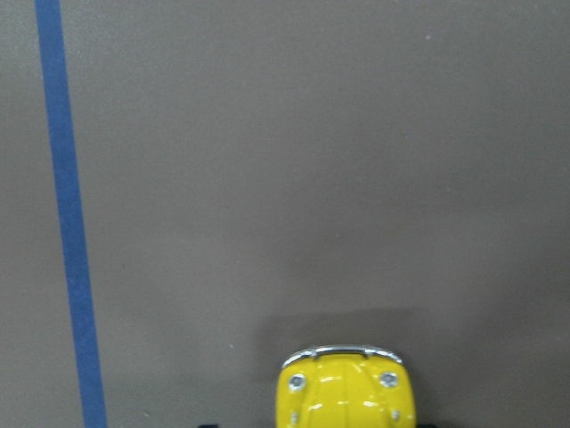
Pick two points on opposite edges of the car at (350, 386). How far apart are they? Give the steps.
Real size ≈ 4.7 cm
Endpoints: (277, 386), (411, 386)
Apparent size = 411 − 277 = 134 px
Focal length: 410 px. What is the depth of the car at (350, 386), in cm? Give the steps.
Depth = focal length × real size ÷ apparent size = 410 × 4.7 ÷ 134 = 14.4 cm
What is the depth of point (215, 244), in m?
0.161
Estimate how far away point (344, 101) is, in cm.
15.2
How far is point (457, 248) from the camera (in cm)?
15.4
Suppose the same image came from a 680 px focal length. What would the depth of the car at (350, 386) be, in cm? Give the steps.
Depth = focal length × real size ÷ apparent size = 680 × 4.7 ÷ 134 = 23.9 cm
